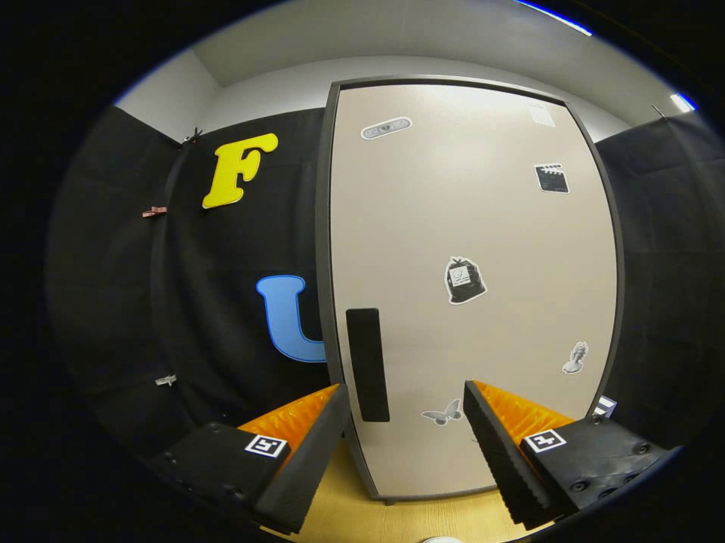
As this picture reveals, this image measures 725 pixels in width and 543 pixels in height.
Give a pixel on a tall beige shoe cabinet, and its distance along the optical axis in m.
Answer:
(475, 286), 0.226 m

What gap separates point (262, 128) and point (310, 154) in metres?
0.301

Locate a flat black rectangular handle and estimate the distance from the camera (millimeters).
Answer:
[367,364], 244 millimeters

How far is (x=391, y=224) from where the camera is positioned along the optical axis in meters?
0.243

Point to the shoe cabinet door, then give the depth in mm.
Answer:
(471, 226), 228 mm

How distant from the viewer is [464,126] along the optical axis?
232mm

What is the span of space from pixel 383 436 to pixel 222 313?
0.678 meters

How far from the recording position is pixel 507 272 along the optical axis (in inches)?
8.67

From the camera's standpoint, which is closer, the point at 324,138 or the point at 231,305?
the point at 324,138

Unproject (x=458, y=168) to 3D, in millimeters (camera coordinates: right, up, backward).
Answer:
(99, 130, -232)

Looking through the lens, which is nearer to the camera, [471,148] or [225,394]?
[471,148]

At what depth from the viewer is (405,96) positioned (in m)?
0.249

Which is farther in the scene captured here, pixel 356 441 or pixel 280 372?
pixel 280 372

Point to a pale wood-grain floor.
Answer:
(399, 519)

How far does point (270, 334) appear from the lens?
0.705 meters

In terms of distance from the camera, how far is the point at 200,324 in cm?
70.5

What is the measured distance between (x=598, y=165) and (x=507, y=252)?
0.737 feet

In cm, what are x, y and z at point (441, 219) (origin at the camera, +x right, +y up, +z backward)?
(7.7, 6.0, -23.4)

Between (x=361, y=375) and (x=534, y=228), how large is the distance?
0.263 metres

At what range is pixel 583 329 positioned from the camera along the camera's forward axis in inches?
7.78

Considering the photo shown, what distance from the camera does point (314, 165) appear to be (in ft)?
2.494
